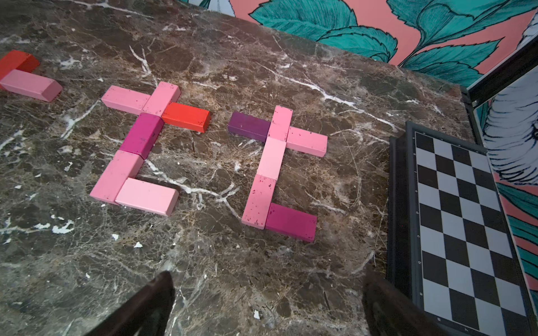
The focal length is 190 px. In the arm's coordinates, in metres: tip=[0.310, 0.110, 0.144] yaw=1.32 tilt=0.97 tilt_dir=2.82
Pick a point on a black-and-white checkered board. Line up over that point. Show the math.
Black-and-white checkered board: pixel (473, 292)
Going straight down, the gripper lands at: (254, 281)
Gap right in the picture ≈ 0.231 m
Gap up in the picture ≈ -0.007 m
Picture right, in the arm's axes = (cos(yaw), sin(yaw)) = (cos(1.32), sin(1.32)) = (0.248, 0.969)
Picture up, in the arm's axes = (-sin(yaw), cos(yaw)) = (-0.969, 0.248)
Move = gap right × picture right + gap up × picture up = 0.231 × (0.248, 0.969) + (-0.007) × (-0.969, 0.248) = (0.064, 0.222) m
Target = tip + move = (0.310, 0.110) + (0.064, 0.222) = (0.374, 0.332) m
Length of the move = √(0.064² + 0.222²) = 0.231 m
Lined up before moving (within 0.02 m)? 0.231 ≥ 0.02, so no
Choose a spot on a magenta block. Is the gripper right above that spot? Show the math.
Magenta block: pixel (139, 142)
Going straight down, the gripper lands at: (254, 281)
Gap right in the picture ≈ -0.159 m
Gap up in the picture ≈ 0.148 m
Picture right, in the arm's axes = (cos(yaw), sin(yaw)) = (cos(1.32), sin(1.32)) = (0.248, 0.969)
Picture up, in the arm's axes = (-sin(yaw), cos(yaw)) = (-0.969, 0.248)
Move = gap right × picture right + gap up × picture up = -0.159 × (0.248, 0.969) + 0.148 × (-0.969, 0.248) = (-0.183, -0.117) m
Target = tip + move = (0.310, 0.110) + (-0.183, -0.117) = (0.127, -0.007) m
Length of the move = √((-0.183)² + (-0.117)²) = 0.217 m
Lined up (within 0.02 m)? 0.217 ≥ 0.02, so no
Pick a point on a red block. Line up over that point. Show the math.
Red block: pixel (182, 116)
Going straight down, the gripper lands at: (254, 281)
Gap right in the picture ≈ -0.114 m
Gap up in the picture ≈ 0.196 m
Picture right, in the arm's axes = (cos(yaw), sin(yaw)) = (cos(1.32), sin(1.32)) = (0.248, 0.969)
Picture up, in the arm's axes = (-sin(yaw), cos(yaw)) = (-0.969, 0.248)
Move = gap right × picture right + gap up × picture up = -0.114 × (0.248, 0.969) + 0.196 × (-0.969, 0.248) = (-0.218, -0.062) m
Target = tip + move = (0.310, 0.110) + (-0.218, -0.062) = (0.092, 0.048) m
Length of the move = √((-0.218)² + (-0.062)²) = 0.227 m
Lined up before moving (within 0.02 m)? 0.227 ≥ 0.02, so no
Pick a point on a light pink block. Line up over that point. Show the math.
Light pink block: pixel (146, 196)
Going straight down, the gripper lands at: (254, 281)
Gap right in the picture ≈ -0.131 m
Gap up in the picture ≈ 0.081 m
Picture right, in the arm's axes = (cos(yaw), sin(yaw)) = (cos(1.32), sin(1.32)) = (0.248, 0.969)
Picture up, in the arm's axes = (-sin(yaw), cos(yaw)) = (-0.969, 0.248)
Move = gap right × picture right + gap up × picture up = -0.131 × (0.248, 0.969) + 0.081 × (-0.969, 0.248) = (-0.111, -0.107) m
Target = tip + move = (0.310, 0.110) + (-0.111, -0.107) = (0.199, 0.003) m
Length of the move = √((-0.111)² + (-0.107)²) = 0.154 m
Lined up before moving (within 0.02 m)? 0.154 ≥ 0.02, so no
